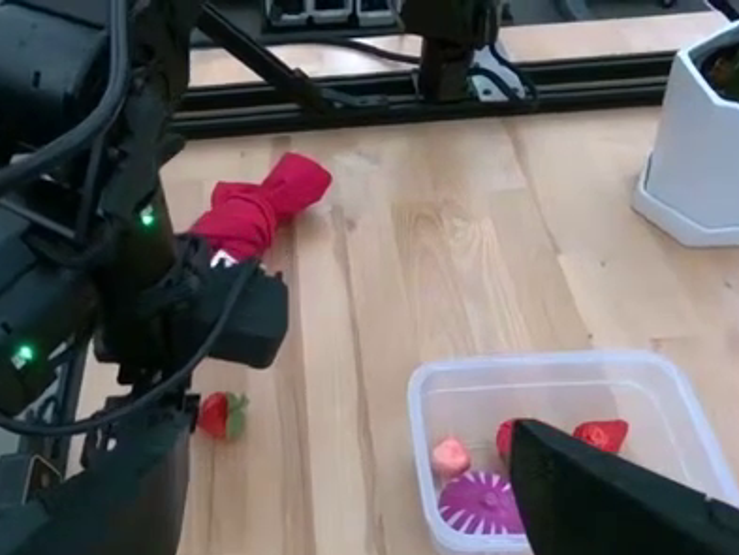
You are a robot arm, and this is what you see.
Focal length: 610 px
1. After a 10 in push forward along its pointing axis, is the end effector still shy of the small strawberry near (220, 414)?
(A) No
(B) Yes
(B)
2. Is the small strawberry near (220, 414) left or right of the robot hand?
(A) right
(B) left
(B)
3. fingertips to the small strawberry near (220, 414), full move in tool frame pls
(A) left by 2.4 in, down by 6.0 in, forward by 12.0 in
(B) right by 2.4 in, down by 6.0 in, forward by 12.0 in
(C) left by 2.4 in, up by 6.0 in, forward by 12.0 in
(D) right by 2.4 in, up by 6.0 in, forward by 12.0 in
(A)
